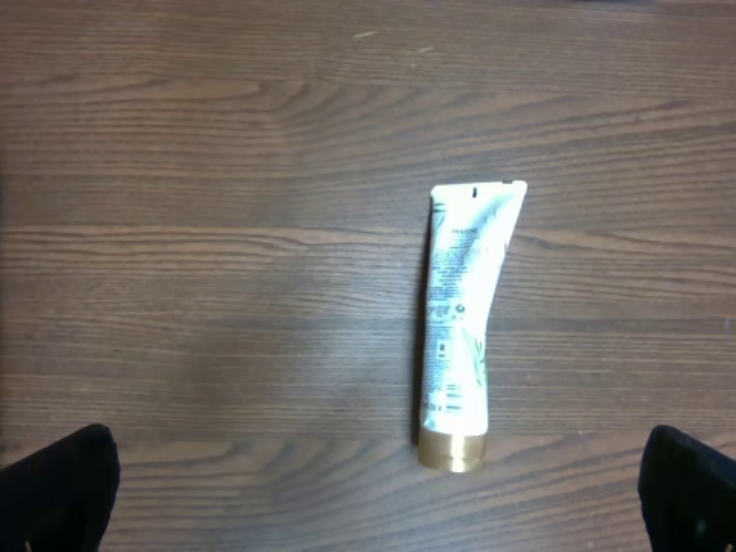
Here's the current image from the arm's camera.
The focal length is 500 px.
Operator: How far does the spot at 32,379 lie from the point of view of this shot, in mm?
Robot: 367 millimetres.
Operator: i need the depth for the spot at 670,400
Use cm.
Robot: 39.9 centimetres.
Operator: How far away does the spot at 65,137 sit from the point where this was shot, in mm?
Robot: 392 millimetres.
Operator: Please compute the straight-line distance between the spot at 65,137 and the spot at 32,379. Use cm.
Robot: 18.9 centimetres.
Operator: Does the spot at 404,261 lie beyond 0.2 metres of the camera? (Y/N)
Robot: Y.
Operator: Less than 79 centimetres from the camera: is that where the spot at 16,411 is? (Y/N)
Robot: Y.
